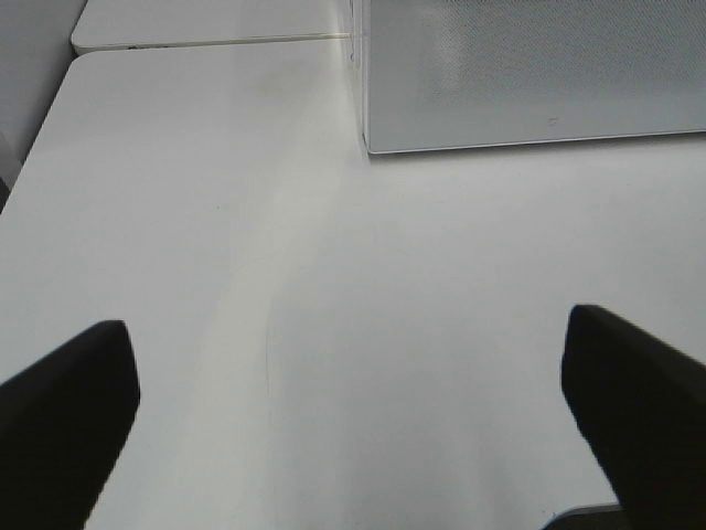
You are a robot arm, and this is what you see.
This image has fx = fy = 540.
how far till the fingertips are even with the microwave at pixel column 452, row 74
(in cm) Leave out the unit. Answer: 38.0
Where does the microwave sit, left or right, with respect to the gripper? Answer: right
